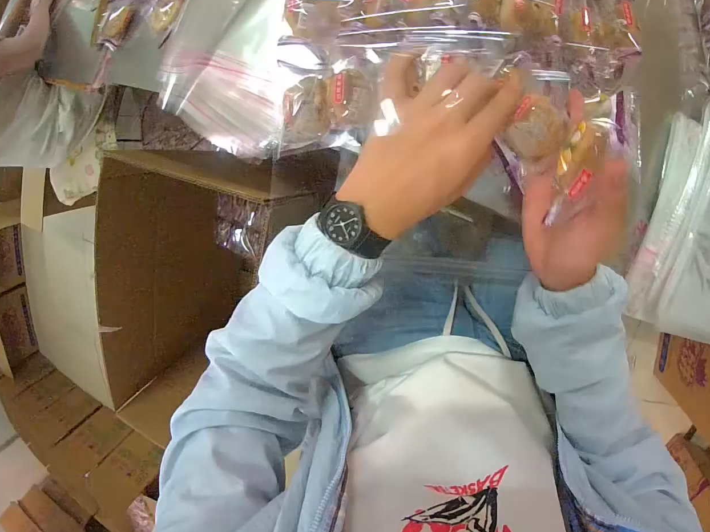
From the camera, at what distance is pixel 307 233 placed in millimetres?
262

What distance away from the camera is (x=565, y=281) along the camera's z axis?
0.228m

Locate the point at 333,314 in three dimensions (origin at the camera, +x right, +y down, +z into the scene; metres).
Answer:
(-0.016, 0.036, 0.263)

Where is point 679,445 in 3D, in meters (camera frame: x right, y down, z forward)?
(1.287, 0.747, 0.818)

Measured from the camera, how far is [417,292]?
443mm

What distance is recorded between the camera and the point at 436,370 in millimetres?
352

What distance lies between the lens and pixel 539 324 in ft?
0.831

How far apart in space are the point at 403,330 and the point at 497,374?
0.420 ft

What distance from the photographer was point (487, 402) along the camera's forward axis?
0.314 meters

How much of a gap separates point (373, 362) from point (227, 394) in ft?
0.731

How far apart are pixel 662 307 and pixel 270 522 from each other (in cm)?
41.4

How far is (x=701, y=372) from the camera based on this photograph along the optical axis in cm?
56.7

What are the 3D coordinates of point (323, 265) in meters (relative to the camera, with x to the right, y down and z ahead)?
(-0.022, -0.001, 0.251)

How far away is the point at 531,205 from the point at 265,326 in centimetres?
23.8

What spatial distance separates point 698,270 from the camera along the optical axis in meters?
0.234

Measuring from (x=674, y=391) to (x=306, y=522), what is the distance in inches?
45.35

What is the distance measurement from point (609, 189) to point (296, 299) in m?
0.224

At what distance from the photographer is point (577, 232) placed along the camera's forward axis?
0.207 meters
